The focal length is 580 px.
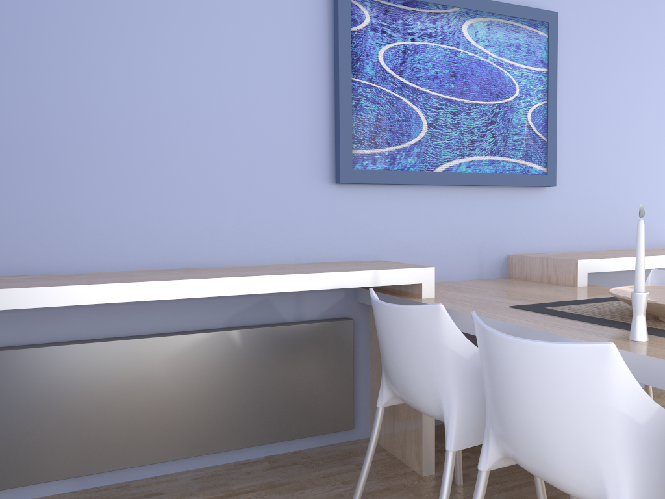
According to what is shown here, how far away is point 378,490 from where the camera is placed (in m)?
2.19

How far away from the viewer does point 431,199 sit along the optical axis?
2.81 m

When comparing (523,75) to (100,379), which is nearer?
(100,379)

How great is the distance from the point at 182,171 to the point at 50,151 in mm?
481

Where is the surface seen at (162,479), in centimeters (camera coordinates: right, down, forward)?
(-68, 92, 230)

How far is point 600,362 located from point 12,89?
208 cm

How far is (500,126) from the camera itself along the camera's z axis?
2873 millimetres

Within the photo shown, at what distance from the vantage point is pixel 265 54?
2444 millimetres

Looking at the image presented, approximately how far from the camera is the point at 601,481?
3.85 ft

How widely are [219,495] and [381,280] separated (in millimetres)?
1014

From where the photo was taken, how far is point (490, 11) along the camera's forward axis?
9.24ft

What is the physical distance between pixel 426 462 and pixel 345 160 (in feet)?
4.29

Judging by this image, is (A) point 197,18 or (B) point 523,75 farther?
(B) point 523,75

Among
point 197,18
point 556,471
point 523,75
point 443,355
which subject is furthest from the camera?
point 523,75

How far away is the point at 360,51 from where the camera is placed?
2.54 metres

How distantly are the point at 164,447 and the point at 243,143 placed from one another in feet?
4.17

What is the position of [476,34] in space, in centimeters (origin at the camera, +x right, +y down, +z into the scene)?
(70, -104, 279)

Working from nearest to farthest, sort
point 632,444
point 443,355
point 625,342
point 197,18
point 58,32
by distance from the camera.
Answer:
point 632,444
point 625,342
point 443,355
point 58,32
point 197,18

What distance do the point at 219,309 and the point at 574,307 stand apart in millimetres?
1380

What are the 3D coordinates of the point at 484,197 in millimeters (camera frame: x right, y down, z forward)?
(777, -263, 2939)

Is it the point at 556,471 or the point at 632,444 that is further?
the point at 556,471

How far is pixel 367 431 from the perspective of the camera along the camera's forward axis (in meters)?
2.72

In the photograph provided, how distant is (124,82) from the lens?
2224 mm
